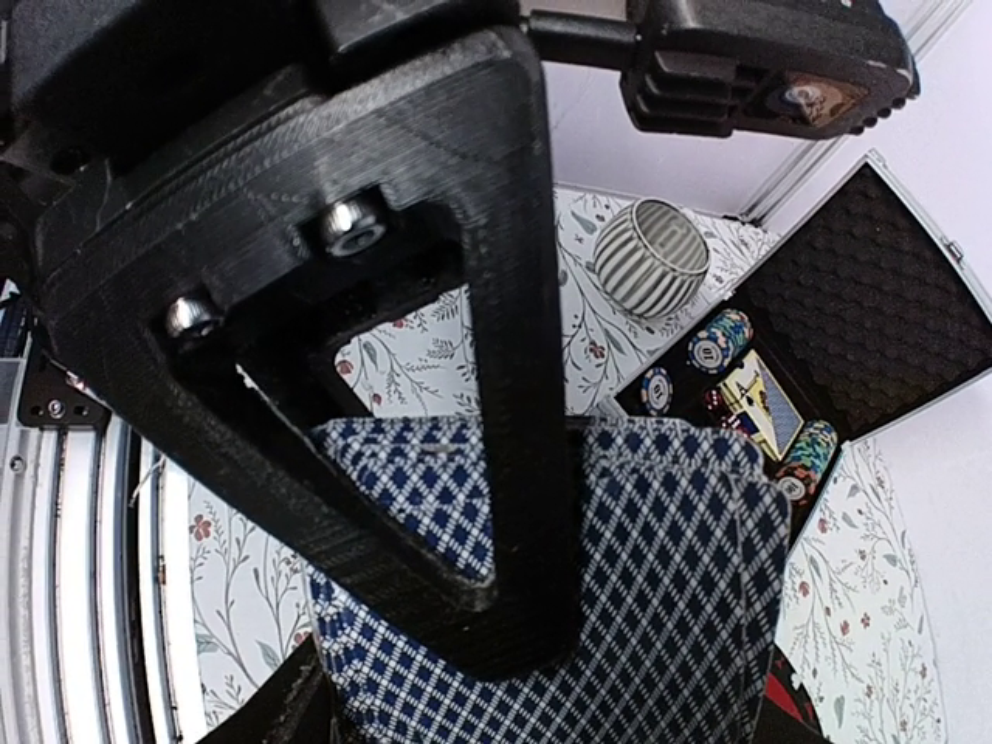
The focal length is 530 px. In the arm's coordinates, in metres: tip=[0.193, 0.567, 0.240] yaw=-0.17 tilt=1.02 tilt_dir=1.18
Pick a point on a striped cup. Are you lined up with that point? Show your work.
Striped cup: at (653, 254)
Where the gripper would land if lowered straight down: (505, 638)
Gap right in the picture ≈ 0.183 m
Gap up in the picture ≈ 0.282 m
Picture right, in the arm's axes = (cos(yaw), sin(yaw)) = (cos(-0.17), sin(-0.17)) = (0.986, -0.169)
Picture up, in the arm's axes = (-sin(yaw), cos(yaw)) = (0.169, 0.986)
Move = gap right × picture right + gap up × picture up = 0.183 × (0.986, -0.169) + 0.282 × (0.169, 0.986) = (0.228, 0.247) m
Goal = tip + move = (0.193, 0.567) + (0.228, 0.247) = (0.421, 0.814) m
Length of the move = √(0.228² + 0.247²) = 0.336 m
Lined up (within 0.02 m)? 0.336 ≥ 0.02, so no
